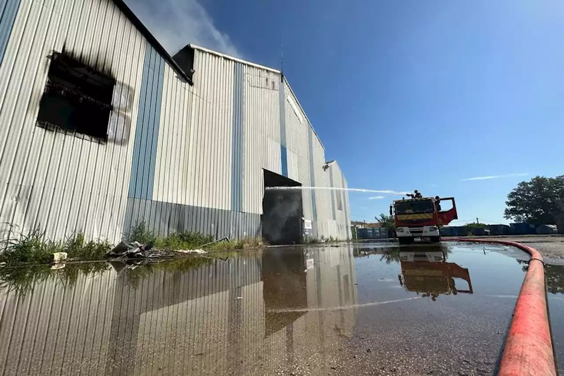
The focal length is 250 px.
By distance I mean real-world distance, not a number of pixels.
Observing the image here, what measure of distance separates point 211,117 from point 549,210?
59.5m

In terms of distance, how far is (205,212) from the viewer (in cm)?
1019

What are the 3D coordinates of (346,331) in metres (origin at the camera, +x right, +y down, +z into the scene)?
(0.47, 1.06, 1.81)

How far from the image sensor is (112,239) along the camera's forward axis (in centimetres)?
706

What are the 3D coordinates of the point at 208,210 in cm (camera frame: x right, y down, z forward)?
(-310, 92, 1033)

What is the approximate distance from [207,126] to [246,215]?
4.59 m

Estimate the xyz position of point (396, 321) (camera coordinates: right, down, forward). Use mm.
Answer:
(926, 1082, 1993)

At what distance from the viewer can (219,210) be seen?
10.9 meters

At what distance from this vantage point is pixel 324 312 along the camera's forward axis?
227cm

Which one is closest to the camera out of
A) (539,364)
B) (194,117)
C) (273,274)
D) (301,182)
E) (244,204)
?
(539,364)

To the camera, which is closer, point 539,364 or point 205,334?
point 539,364

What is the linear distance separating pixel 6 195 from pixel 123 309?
18.3ft

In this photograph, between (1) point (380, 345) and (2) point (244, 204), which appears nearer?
(1) point (380, 345)

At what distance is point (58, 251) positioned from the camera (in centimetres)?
581

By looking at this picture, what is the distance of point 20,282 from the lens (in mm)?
3498

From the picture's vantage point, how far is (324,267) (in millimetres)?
5348

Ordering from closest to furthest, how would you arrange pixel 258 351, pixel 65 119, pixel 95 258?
pixel 258 351 → pixel 95 258 → pixel 65 119

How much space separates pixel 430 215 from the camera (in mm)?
11711

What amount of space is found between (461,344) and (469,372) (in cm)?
39

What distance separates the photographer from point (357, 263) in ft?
19.7

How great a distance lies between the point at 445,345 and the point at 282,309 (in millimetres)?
1329

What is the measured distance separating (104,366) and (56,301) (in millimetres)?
1900

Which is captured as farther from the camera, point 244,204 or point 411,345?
point 244,204
